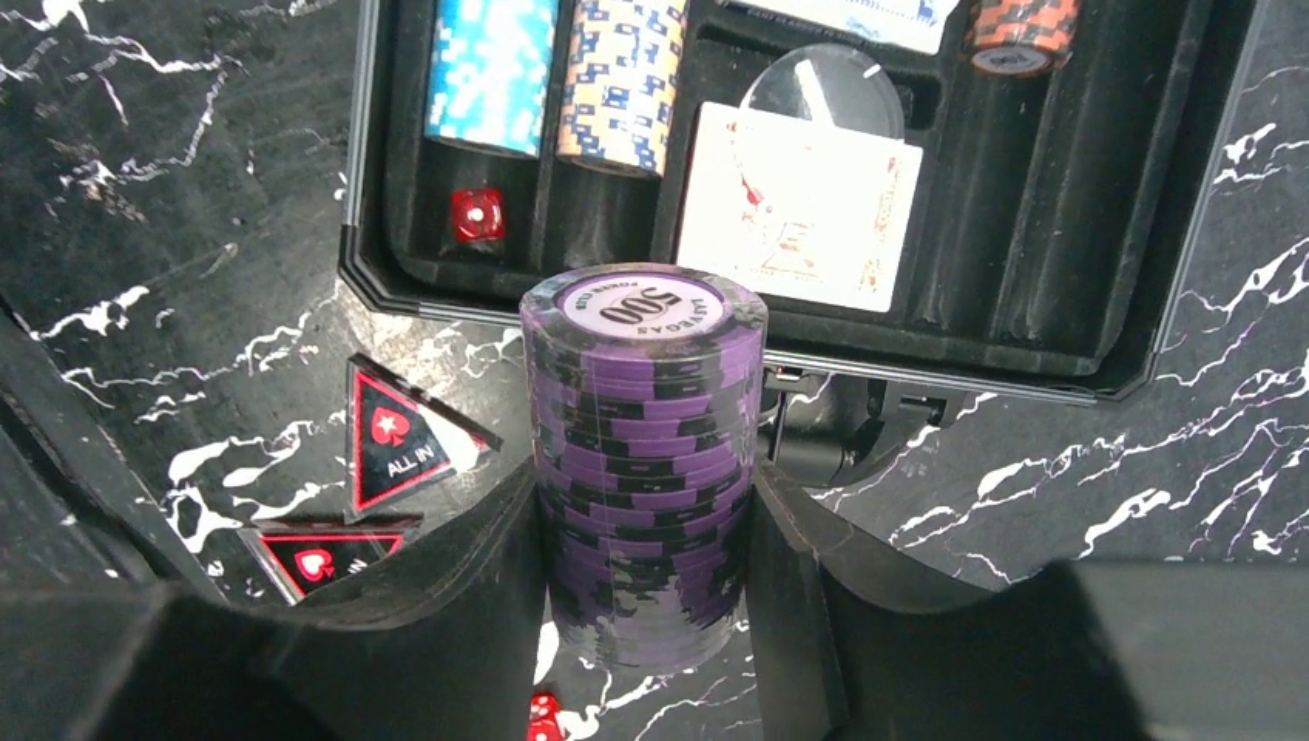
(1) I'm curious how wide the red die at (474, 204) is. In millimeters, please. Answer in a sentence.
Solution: The physical width of the red die at (474, 204) comes out to 20 mm.
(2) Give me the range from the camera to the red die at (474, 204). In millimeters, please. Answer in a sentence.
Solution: The distance between the lens and the red die at (474, 204) is 244 mm.
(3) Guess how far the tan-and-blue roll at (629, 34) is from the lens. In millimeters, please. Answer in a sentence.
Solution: Looking through the camera, the tan-and-blue roll at (629, 34) is about 219 mm away.
